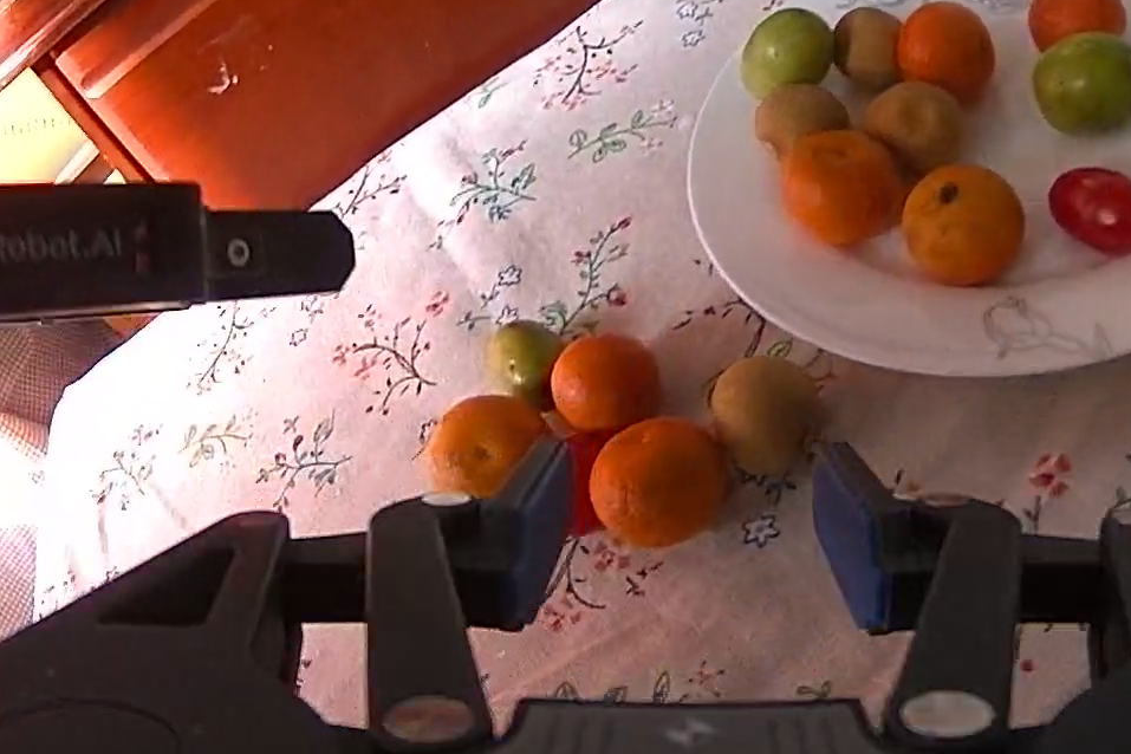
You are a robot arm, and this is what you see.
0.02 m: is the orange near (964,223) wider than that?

yes

